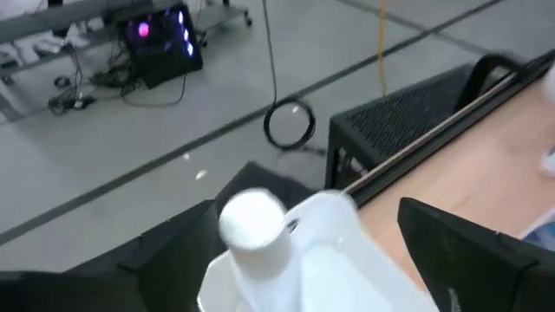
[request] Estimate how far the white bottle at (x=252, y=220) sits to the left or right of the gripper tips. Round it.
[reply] 0.02 metres to the left
